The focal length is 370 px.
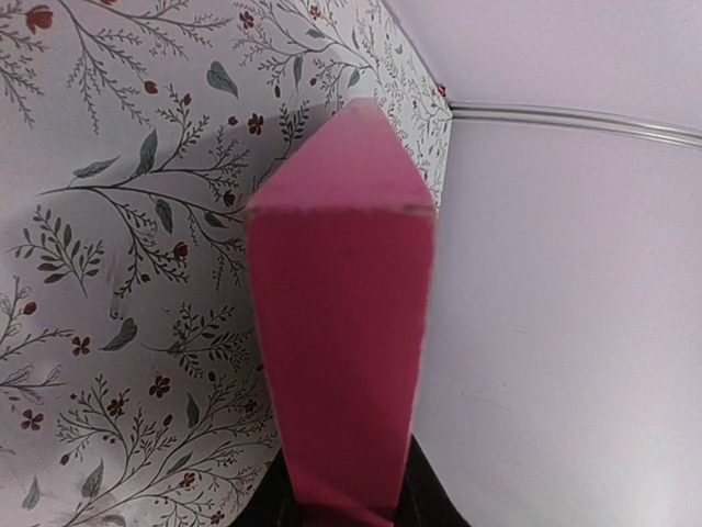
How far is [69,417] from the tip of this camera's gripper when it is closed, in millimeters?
181

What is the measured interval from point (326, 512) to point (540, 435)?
719 millimetres

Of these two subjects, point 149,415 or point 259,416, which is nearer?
point 149,415

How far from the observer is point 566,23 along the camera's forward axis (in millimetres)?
369

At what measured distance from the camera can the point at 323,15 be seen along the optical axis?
11.84 inches

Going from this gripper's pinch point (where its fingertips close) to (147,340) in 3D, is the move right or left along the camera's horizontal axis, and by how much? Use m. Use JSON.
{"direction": "left", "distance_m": 0.128}

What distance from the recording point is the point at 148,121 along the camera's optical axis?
0.187 meters

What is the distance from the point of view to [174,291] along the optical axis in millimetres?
226

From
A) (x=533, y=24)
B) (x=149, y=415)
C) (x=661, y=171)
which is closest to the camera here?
(x=149, y=415)

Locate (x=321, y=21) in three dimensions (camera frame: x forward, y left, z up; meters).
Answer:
(0.302, 0.024, 0.222)

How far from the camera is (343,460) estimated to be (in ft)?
0.191

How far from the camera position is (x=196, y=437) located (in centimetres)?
25.5

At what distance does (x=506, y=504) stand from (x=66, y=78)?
902 millimetres

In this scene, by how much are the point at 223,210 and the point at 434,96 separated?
477 millimetres

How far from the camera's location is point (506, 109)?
665 mm

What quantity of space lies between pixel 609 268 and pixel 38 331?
0.775 metres

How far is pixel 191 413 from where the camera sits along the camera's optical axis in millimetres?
248

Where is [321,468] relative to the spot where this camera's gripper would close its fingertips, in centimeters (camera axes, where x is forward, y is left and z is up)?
(-3.4, 0.5, 1.4)

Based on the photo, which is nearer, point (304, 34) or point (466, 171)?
point (304, 34)

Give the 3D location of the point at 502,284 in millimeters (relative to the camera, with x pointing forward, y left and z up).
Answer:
(673, -297, -51)

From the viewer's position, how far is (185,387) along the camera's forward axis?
0.242 meters

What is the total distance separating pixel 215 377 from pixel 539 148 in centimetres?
68.9

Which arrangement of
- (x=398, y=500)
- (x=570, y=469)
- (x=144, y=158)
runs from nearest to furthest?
(x=398, y=500) < (x=144, y=158) < (x=570, y=469)

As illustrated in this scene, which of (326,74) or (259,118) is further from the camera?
(326,74)

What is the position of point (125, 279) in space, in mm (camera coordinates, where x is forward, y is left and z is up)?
(193, 130, -12)

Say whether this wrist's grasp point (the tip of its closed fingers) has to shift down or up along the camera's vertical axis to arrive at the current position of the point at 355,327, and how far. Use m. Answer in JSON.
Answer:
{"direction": "up", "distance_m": 0.043}
